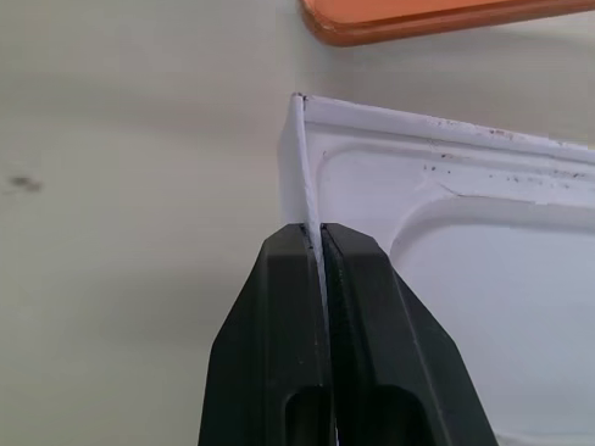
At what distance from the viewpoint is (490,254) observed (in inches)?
4.89

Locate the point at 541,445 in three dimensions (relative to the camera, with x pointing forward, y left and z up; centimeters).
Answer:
(10.5, -5.1, -4.7)

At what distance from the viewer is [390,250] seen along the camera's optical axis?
0.112m

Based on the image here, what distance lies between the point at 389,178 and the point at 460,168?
0.070ft

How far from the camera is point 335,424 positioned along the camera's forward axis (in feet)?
0.222

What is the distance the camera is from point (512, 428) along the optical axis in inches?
4.10

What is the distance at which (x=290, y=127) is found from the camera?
10.8cm

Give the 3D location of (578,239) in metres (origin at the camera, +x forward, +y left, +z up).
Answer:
(0.136, -0.077, -0.004)

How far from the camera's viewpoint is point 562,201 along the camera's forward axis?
136 millimetres

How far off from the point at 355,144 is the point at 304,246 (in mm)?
43

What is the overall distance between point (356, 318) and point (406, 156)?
0.065 meters

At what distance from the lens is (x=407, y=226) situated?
0.384 feet

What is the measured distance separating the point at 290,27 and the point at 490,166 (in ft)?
0.307

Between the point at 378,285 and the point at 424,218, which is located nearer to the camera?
the point at 378,285

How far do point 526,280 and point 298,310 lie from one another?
8.0 cm

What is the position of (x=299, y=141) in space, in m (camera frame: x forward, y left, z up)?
(0.102, 0.000, 0.017)

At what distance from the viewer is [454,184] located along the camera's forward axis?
0.410 ft

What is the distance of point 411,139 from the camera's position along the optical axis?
0.122m
